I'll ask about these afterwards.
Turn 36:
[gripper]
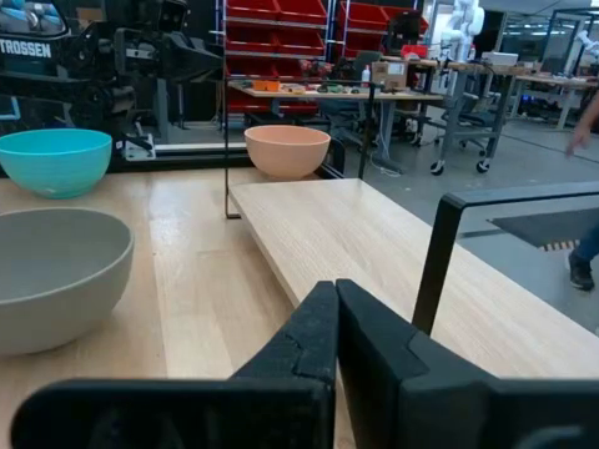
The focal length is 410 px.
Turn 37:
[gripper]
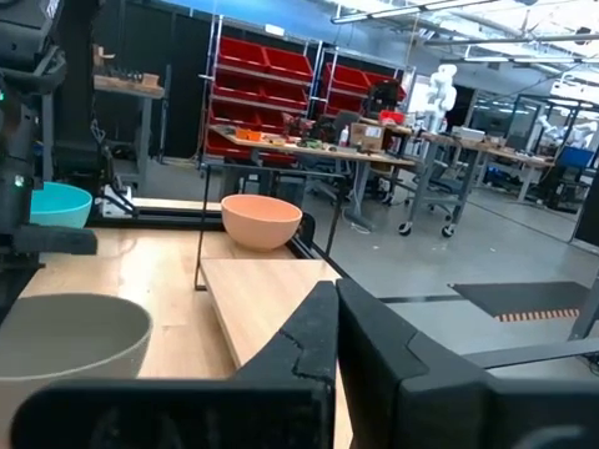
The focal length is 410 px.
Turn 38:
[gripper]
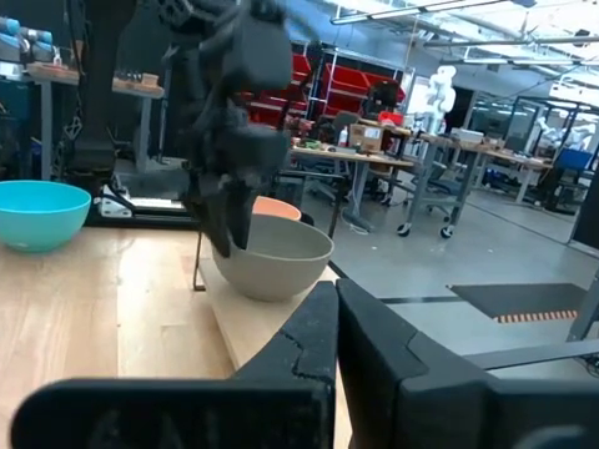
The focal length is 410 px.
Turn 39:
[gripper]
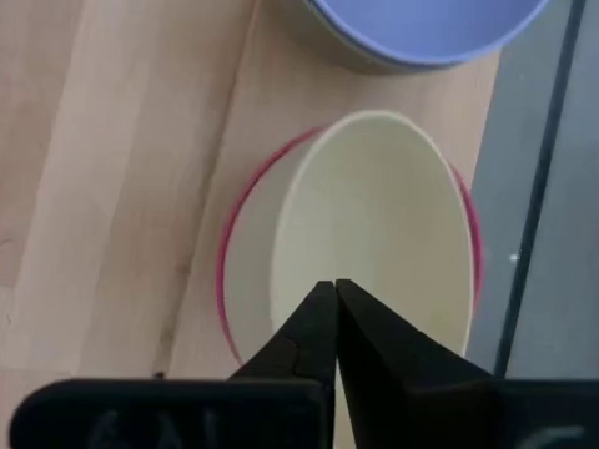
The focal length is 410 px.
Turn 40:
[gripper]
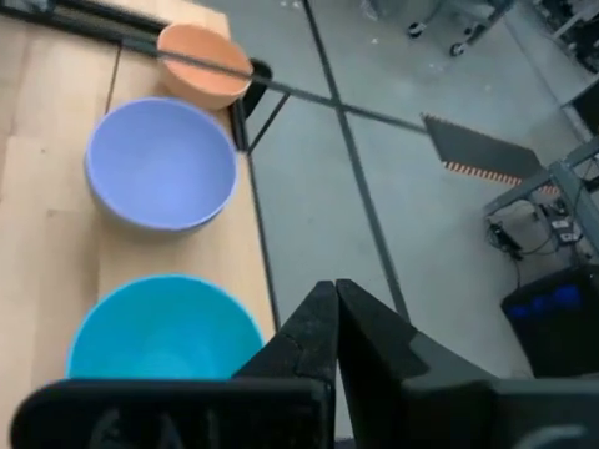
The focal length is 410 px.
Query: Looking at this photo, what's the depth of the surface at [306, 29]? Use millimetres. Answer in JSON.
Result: {"value_mm": 2683}
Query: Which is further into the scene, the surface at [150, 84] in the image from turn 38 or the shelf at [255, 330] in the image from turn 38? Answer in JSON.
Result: {"value": "surface at [150, 84] in the image from turn 38"}
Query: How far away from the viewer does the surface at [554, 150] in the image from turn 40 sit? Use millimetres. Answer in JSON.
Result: {"value_mm": 3771}
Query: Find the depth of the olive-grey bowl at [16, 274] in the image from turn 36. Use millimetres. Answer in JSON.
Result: {"value_mm": 338}
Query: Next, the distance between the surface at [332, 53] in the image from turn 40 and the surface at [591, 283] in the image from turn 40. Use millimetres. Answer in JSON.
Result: {"value_mm": 1978}
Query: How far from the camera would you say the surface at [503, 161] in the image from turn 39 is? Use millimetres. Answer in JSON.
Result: {"value_mm": 1498}
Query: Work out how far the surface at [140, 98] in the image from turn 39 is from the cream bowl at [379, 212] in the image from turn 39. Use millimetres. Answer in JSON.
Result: {"value_mm": 176}
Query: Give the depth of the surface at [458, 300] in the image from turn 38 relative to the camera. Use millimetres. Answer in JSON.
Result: {"value_mm": 2720}
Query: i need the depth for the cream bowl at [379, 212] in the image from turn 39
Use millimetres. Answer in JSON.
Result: {"value_mm": 235}
